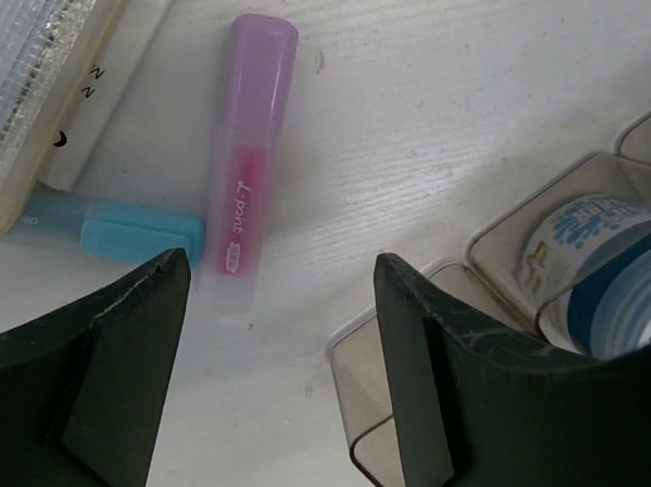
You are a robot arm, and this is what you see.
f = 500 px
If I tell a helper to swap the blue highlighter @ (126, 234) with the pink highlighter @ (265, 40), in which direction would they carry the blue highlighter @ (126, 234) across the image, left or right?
Right.
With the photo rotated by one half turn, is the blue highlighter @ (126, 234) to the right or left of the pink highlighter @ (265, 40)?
Right.
